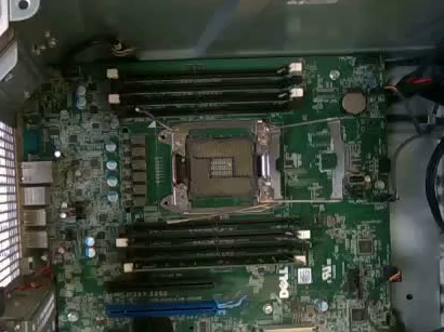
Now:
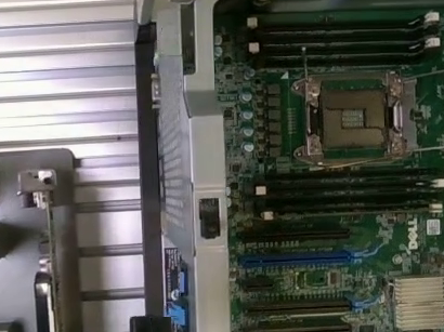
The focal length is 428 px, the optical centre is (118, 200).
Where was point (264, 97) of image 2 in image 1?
[131, 147]
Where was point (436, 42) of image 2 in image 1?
[299, 93]
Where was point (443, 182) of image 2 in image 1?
[307, 233]
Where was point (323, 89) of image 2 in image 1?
[190, 138]
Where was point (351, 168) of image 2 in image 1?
[220, 217]
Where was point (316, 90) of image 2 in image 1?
[182, 139]
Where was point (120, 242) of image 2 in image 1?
out of view
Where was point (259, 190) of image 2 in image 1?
[120, 242]
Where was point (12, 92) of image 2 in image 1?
out of view
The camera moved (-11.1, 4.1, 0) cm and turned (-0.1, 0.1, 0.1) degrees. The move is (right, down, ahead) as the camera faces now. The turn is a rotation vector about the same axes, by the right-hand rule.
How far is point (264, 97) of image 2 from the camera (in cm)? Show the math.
In image 1: (131, 147)
Lens distortion: small
Corrected for the turn = (131, 147) rotated by (0.1, -0.1, -0.1) degrees = (130, 146)
Disparity in x = 130 - 264 = -134 px
Pixels from centre = 130 - 118 = 12 px
Depth = (focal length * move right - pixels from centre * move ahead) / disparity = (428 * (-11.1) - 12 * 0) / (-134) = (-4750.8 - 0) / (-134) = -4750.8 / (-134) = 35.5 cm
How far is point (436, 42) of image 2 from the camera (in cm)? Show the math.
In image 1: (299, 93)
Lens distortion: too large to triangulate
Depth: about 33.5 cm
